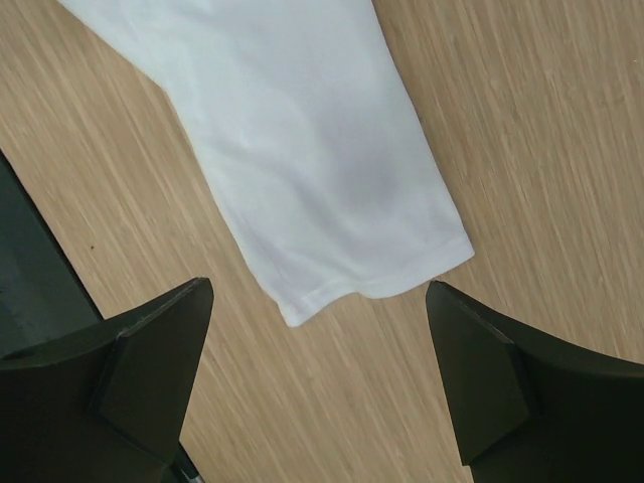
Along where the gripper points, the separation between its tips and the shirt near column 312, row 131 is 13.7 cm.
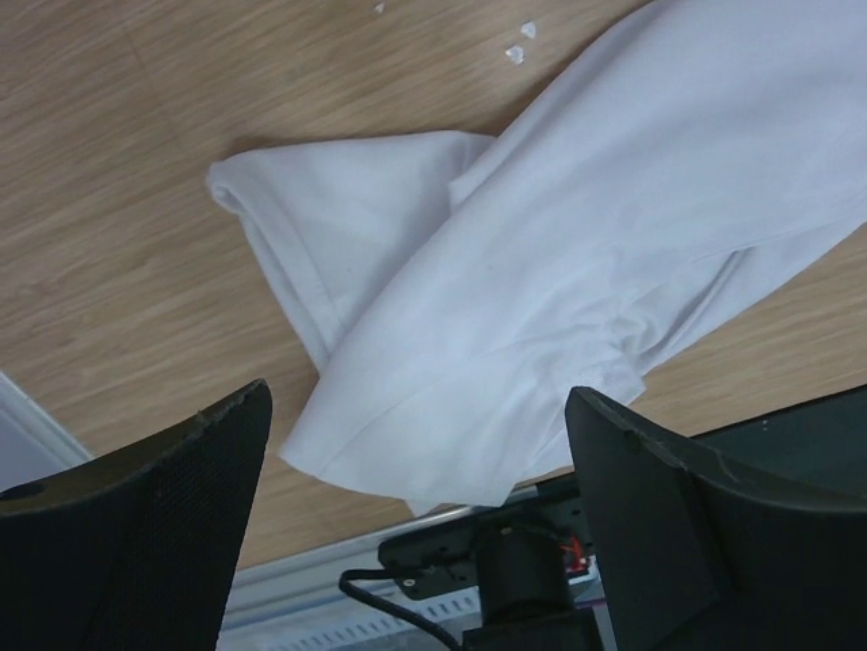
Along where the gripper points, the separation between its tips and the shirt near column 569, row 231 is 10.5 cm.
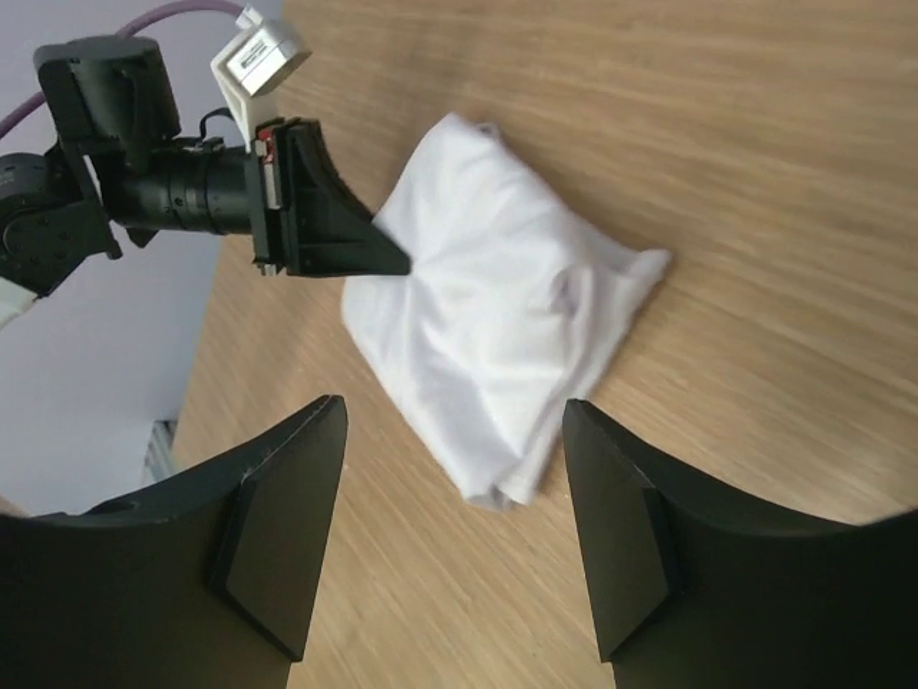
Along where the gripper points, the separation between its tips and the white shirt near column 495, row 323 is 14.4 cm.
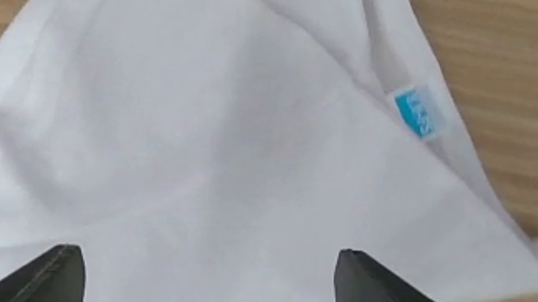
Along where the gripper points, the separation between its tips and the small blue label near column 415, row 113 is 11.7 cm.
